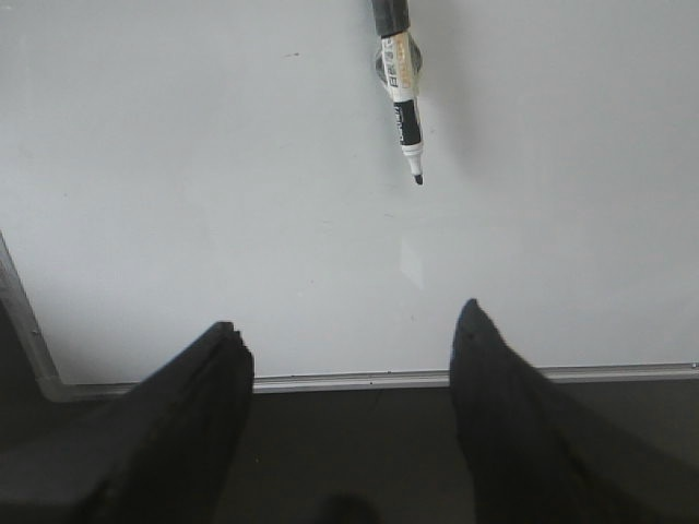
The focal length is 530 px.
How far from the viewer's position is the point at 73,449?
6.9 centimetres

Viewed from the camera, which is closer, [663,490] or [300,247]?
[663,490]

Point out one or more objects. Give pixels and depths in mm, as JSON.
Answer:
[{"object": "black-and-white marker", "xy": [404, 103], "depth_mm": 330}]

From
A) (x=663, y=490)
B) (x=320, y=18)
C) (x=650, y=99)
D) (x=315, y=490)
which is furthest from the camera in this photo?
(x=315, y=490)

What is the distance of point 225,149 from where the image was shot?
37.3cm

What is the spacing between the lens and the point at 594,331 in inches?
17.88

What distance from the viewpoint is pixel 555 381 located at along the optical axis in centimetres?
47.5

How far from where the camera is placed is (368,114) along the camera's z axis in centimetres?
36.2

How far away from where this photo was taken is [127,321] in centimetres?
44.9

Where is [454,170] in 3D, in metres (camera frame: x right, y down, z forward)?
(0.075, -0.048, 0.383)

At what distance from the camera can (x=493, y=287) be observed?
17.07 inches

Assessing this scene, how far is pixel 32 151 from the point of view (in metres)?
0.372

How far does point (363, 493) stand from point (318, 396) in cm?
9.0

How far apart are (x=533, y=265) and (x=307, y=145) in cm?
20.0

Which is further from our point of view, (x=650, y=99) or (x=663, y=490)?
(x=650, y=99)

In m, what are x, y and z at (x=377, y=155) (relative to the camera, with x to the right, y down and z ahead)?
(0.019, -0.058, 0.377)

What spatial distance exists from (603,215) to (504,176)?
0.084 meters

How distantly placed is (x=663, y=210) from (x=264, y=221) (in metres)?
0.295
